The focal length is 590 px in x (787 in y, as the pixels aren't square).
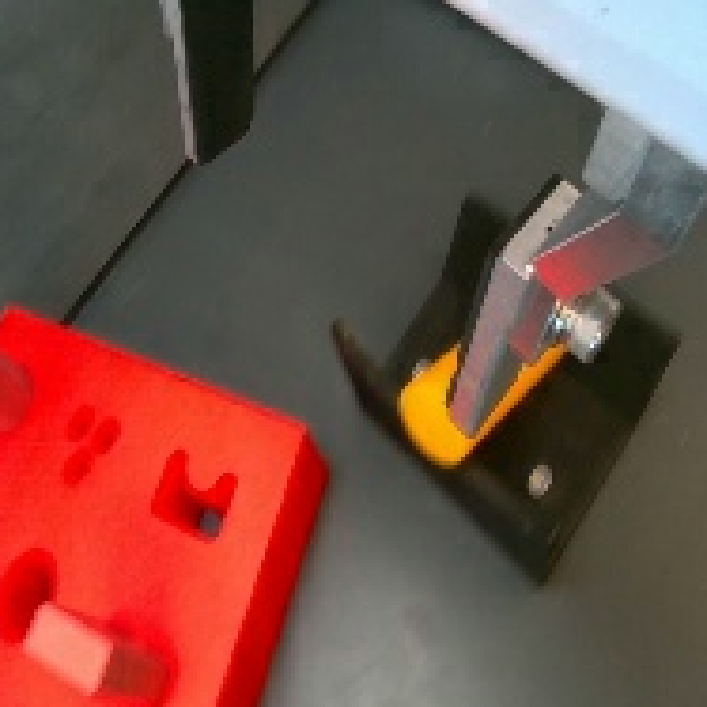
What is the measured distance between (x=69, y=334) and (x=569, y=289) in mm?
328

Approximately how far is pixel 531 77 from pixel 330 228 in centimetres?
15.2

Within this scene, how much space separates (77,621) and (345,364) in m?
0.152

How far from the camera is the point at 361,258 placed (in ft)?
1.266

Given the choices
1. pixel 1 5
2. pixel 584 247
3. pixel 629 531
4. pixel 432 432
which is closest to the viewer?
pixel 584 247

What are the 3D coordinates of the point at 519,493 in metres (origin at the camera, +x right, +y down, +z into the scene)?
(0.083, 0.053, 0.308)

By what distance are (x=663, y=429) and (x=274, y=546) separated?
200mm

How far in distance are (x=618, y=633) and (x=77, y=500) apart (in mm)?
278

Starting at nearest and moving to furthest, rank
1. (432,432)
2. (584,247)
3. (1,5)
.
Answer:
(584,247) < (432,432) < (1,5)

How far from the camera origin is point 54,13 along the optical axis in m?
0.395

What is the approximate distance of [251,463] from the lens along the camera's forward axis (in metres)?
0.297

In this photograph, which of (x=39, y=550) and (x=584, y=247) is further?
(x=39, y=550)

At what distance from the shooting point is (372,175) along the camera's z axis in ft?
1.335

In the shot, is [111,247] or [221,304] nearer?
[221,304]

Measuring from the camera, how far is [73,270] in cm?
41.6

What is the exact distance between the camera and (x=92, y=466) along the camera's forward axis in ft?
1.038

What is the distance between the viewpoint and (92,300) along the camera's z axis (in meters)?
0.426

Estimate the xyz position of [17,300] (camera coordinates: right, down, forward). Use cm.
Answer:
(-24.1, -2.9, 40.2)

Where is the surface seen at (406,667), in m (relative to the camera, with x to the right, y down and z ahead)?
(0.026, 0.118, 0.297)

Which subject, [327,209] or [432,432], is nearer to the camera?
[432,432]

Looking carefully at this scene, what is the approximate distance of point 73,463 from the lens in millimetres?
324

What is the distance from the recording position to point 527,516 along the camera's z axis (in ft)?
0.804

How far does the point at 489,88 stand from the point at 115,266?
28.4 cm
